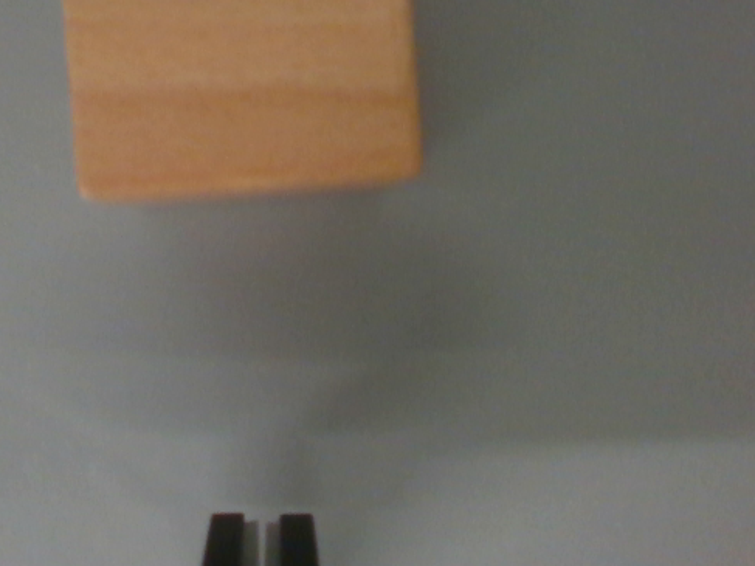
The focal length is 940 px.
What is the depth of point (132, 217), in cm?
16.3
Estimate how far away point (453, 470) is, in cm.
16.4
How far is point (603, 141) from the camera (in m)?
0.162
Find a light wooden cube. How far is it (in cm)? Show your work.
Pixel: (236, 22)
Opposite edges: (65, 27), (412, 6)
Size in pixels = √((412 - 65)² + (27 - 6)²) = 348 px
True size ≈ 4.3 cm
Distance from the camera = focal length · true size / size in pixels = 940 · 4.3 / 348 = 11.6 cm
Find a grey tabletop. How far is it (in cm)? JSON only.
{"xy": [585, 355], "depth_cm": 16.3}
